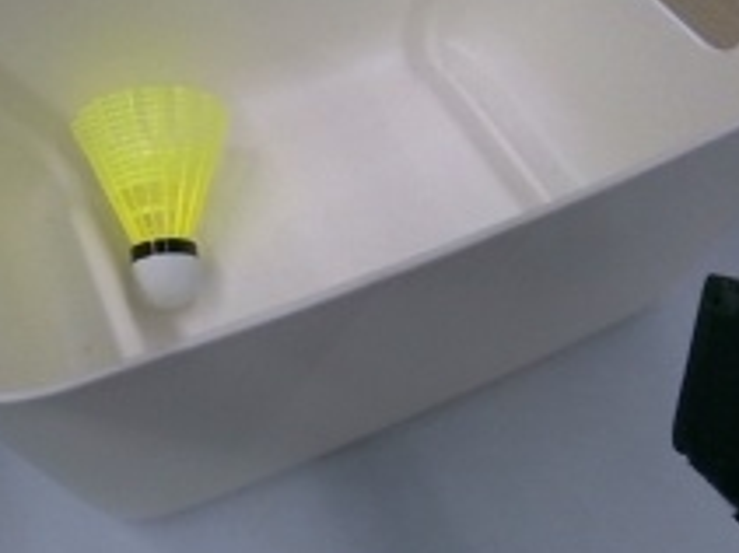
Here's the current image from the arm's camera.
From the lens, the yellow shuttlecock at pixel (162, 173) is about 11.9 inches away.
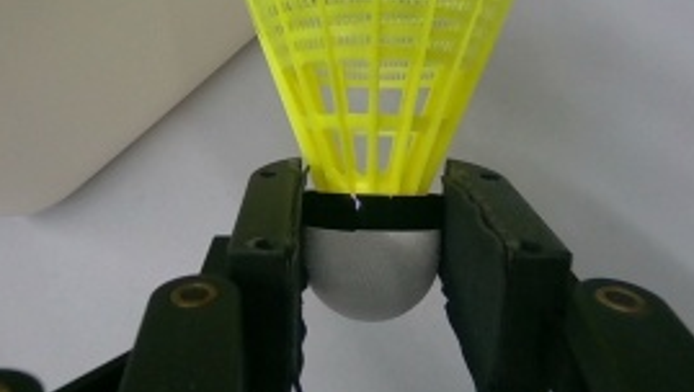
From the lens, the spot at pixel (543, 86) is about 6.7 inches away.
